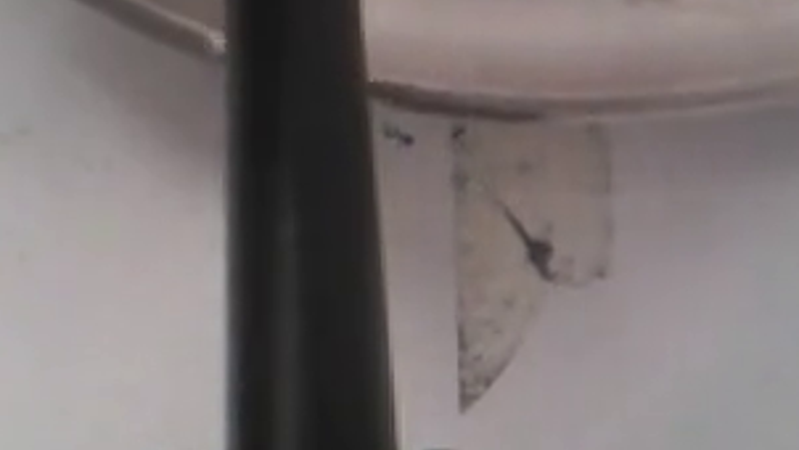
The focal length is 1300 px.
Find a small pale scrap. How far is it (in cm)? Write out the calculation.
Pixel: (533, 183)
Endpoints: (459, 266), (609, 262)
Size in the image = √((609 - 459)² + (266 - 262)²) = 150 px
Actual size ≈ 1.9 cm
Depth = focal length · actual size / size in the image = 1300 · 1.9 / 150 = 16.5 cm
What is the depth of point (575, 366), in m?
0.17
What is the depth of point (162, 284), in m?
0.17
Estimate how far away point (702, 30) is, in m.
0.16
